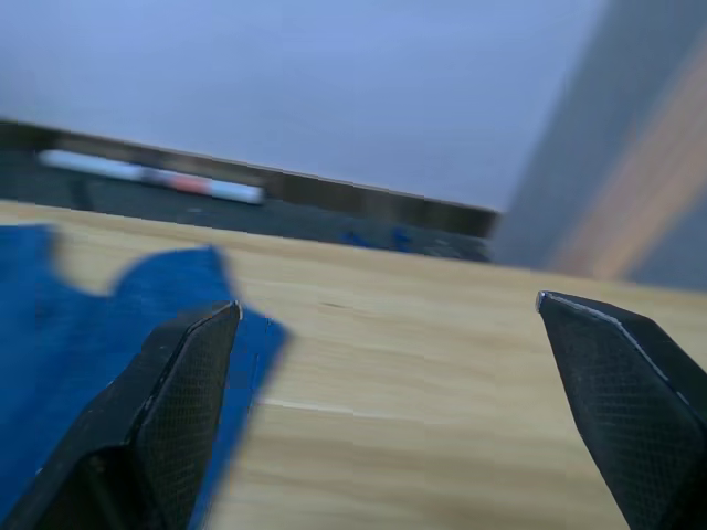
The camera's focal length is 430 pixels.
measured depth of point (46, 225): 28 cm
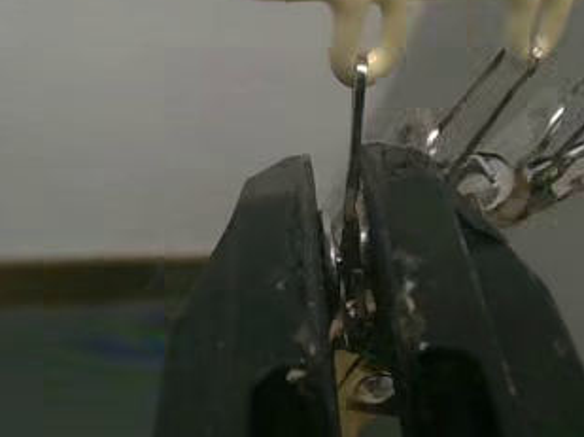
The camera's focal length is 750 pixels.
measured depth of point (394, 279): 7 cm
